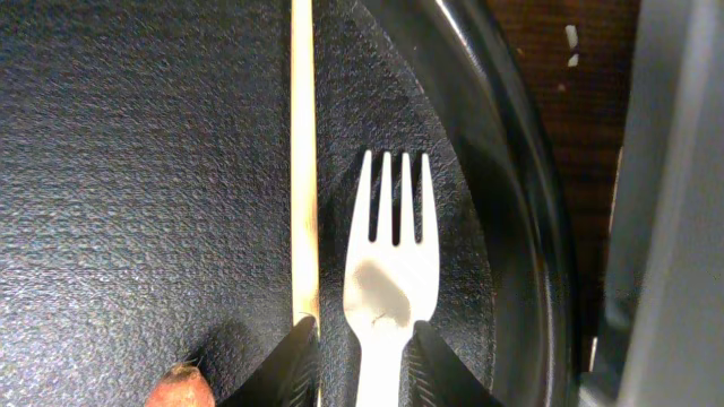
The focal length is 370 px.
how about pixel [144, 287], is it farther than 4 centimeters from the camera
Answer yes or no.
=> Yes
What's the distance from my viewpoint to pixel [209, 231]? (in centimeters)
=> Pixel [209, 231] sits about 10.4 centimeters away.
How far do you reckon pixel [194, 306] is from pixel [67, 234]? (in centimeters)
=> The distance is about 3.9 centimeters.
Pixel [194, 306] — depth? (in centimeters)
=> Depth: 10.8 centimeters.
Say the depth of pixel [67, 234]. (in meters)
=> Around 0.100 meters.
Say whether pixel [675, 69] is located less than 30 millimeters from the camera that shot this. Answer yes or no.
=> No
